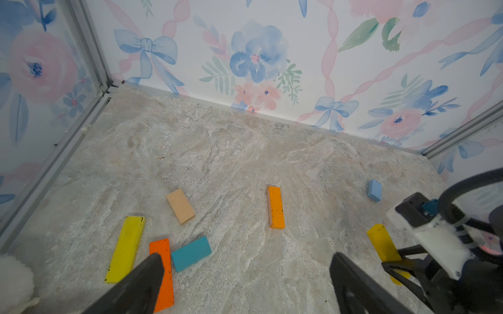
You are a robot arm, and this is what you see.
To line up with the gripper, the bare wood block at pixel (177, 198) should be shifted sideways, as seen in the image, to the right.
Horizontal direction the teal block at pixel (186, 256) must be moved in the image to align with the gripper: right.
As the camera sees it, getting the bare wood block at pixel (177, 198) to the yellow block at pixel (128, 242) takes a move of 0.05 metres left, 0.05 metres down and 0.06 metres back.
